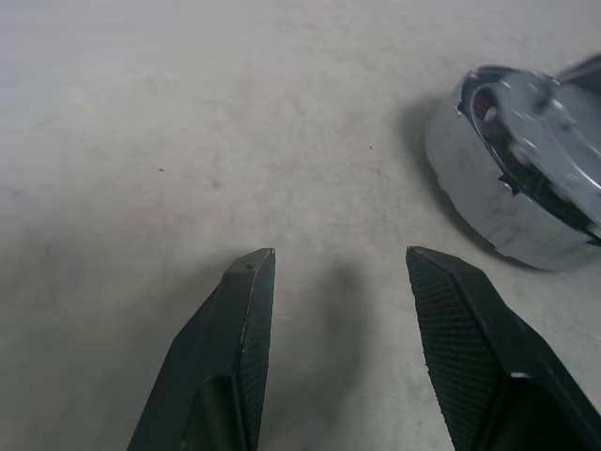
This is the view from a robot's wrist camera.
How much greater is the camera distance to the spot at pixel (427,147) than to the spot at pixel (94,380)?
(A) 1.7 inches
(B) 0.6 inches
(C) 1.0 inches
(D) 2.8 inches
Answer: D
Is the motor housing at (512,178) set back farther from the camera than the spot at pixel (281,433)?
(A) No
(B) Yes
Answer: B
Which one's further back, the spot at pixel (111,114) or the spot at pixel (142,278)?
(A) the spot at pixel (142,278)
(B) the spot at pixel (111,114)
Answer: B
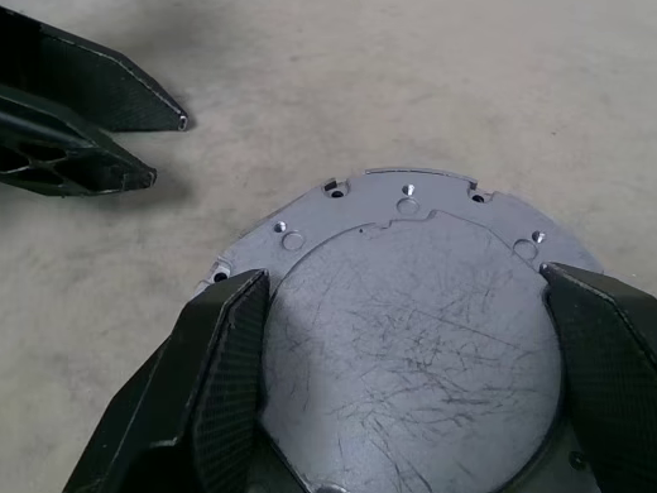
How much greater is the camera distance to the spot at pixel (84,271) than to the motor housing at (409,350)?
(A) 1.3 inches
(B) 4.5 inches
(C) 2.4 inches
Answer: C
Is the spot at pixel (567,454) set back farther from the camera than the spot at pixel (471,163)?
(A) Yes
(B) No
Answer: B
Which one's further back, the spot at pixel (522,484) or the spot at pixel (239,195)?
(A) the spot at pixel (522,484)
(B) the spot at pixel (239,195)
Answer: B
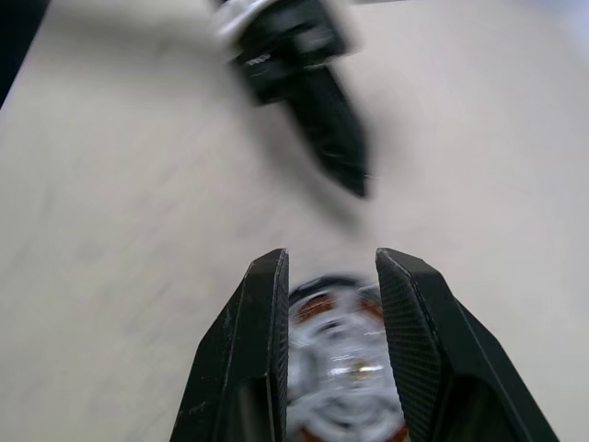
How much greater is the camera distance to the spot at pixel (268,161) than to the spot at pixel (27,273)?
(A) 2.8 inches
(B) 6.1 inches
(C) 1.3 inches
Answer: A
Is the spot at pixel (129,272) set back farther from the camera than the spot at pixel (363,226)?
(A) No
(B) Yes
Answer: A
